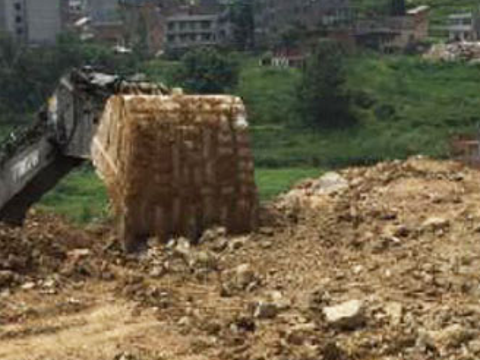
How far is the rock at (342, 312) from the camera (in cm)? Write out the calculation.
Endpoints: (324, 319), (367, 308)
Real size ~ 25.6 cm
Apparent size = sqrt((367 - 324)**2 + (319 - 308)**2) = 44 px
Focal length ~ 1180 px
Distance from the camera = focal length * real size / apparent size = 1180 * 25.6 / 44 = 686.5 cm
